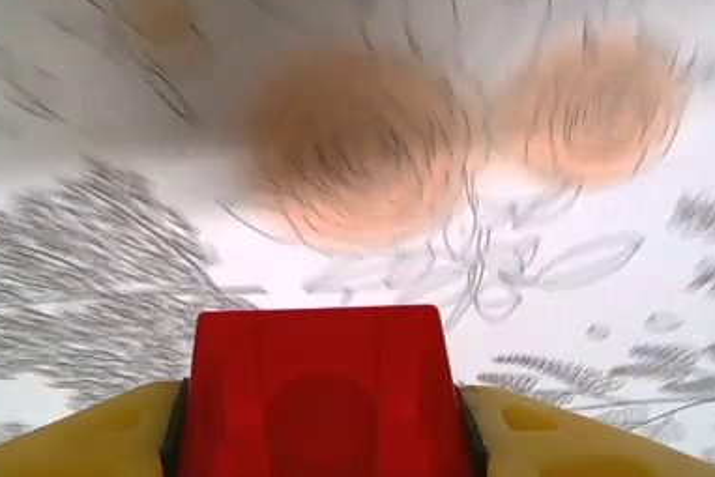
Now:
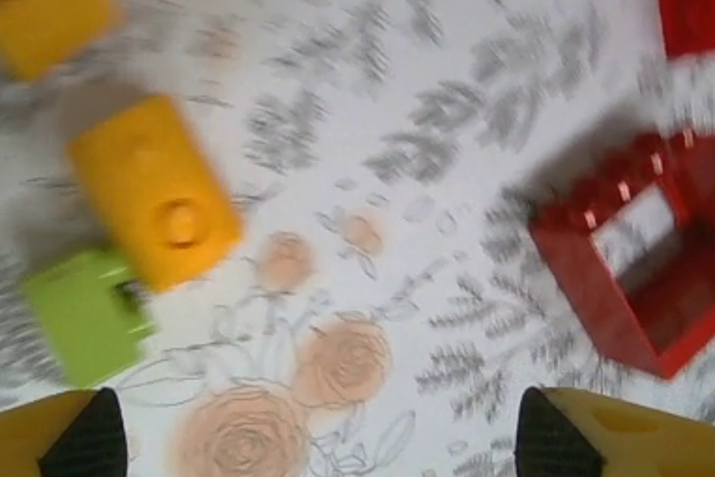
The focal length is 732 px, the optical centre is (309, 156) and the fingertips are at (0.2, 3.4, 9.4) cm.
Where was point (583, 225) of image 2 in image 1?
out of view
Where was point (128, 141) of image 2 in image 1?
out of view
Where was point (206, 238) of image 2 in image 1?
out of view
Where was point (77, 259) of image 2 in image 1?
out of view
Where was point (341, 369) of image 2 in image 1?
[583, 122]
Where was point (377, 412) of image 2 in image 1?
[590, 212]
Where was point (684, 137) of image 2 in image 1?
out of view
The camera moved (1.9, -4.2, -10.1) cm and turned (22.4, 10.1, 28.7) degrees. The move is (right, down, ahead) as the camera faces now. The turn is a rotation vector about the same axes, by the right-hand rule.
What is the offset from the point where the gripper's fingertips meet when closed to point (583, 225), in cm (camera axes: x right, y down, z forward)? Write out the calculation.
Same point in image 1: out of view, so can't triangulate
Depth by eye ≈ 23.0 cm
Right of the camera = (x - centre x) * depth / focal length = (583 - 309) * 23.0 / 732 = 8.6 cm
Down from the camera = (y - centre y) * depth / focal length = (225 - 156) * 23.0 / 732 = 2.2 cm
Offset = (right, down, depth) - fingertips = (8.6, 2.2, 23.0) - (0.2, 3.4, 9.4) = (8.4, -1.2, 13.6) cm
If I closed now, would that point be between the fingertips? no
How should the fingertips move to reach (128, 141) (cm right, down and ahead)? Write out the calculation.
Same point in image 1: out of view, so can't triangulate
Depth by eye ≈ 18.3 cm
Right of the camera = (x - centre x) * depth / focal length = (128 - 309) * 18.3 / 732 = -4.5 cm
Down from the camera = (y - centre y) * depth / focal length = (141 - 156) * 18.3 / 732 = -0.4 cm
Offset = (right, down, depth) - fingertips = (-4.5, -0.4, 18.3) - (0.2, 3.4, 9.4) = (-4.7, -3.8, 8.9) cm
If I closed now, would that point be between the fingertips? no
